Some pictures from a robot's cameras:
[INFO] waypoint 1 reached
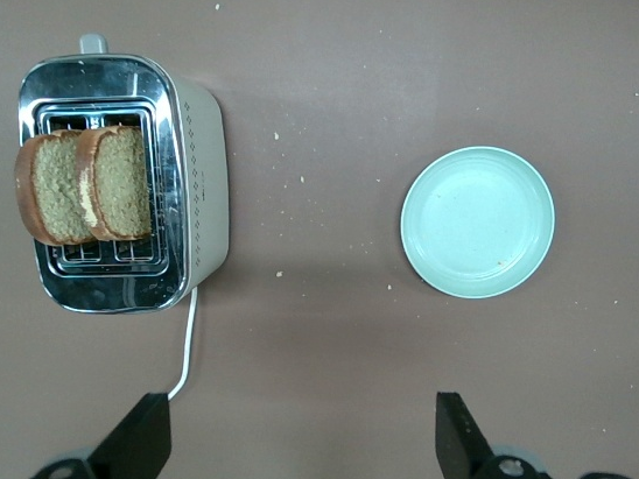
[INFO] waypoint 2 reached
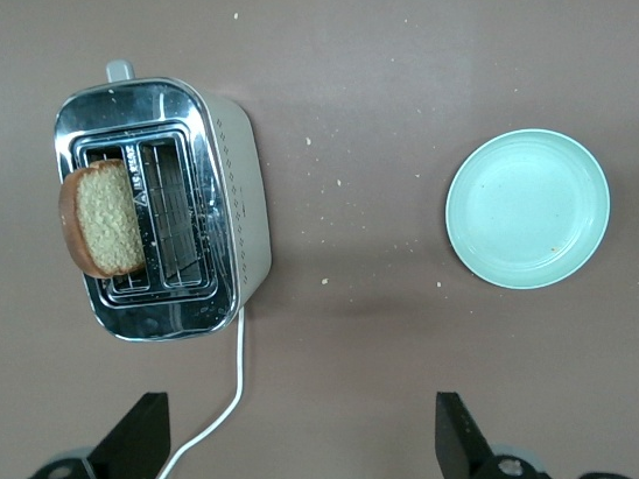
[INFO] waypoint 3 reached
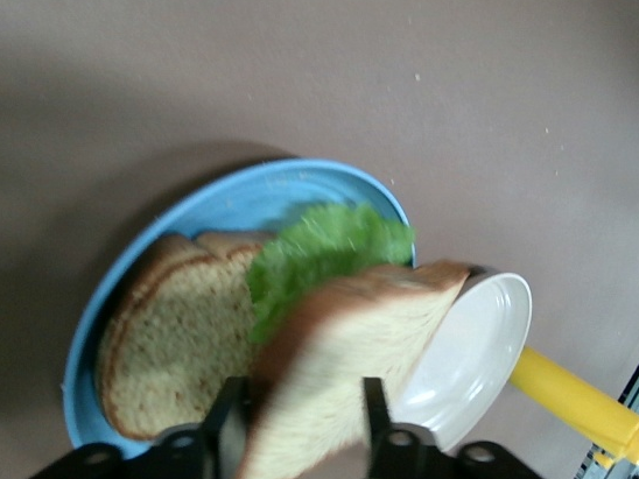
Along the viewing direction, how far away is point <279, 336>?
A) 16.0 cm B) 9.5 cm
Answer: A
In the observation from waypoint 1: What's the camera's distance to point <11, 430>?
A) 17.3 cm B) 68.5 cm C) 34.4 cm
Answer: B
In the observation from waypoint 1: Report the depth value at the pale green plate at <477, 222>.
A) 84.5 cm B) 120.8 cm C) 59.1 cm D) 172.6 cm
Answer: C
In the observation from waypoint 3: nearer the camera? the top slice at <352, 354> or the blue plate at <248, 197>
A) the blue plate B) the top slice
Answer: B
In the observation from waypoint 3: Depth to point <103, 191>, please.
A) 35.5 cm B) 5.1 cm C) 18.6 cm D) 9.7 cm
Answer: C
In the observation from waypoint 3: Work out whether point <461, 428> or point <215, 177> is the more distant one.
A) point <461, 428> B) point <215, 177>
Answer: A
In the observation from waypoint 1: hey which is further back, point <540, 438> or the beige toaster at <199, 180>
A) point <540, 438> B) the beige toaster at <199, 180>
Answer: A
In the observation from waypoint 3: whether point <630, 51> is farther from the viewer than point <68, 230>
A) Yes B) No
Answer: A
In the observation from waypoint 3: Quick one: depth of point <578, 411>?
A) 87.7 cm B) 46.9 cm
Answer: B
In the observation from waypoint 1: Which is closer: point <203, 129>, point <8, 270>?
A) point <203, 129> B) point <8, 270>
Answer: A
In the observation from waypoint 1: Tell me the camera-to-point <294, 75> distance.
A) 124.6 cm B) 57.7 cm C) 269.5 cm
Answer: B
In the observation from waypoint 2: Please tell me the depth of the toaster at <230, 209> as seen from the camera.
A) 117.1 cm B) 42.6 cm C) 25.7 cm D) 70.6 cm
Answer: B
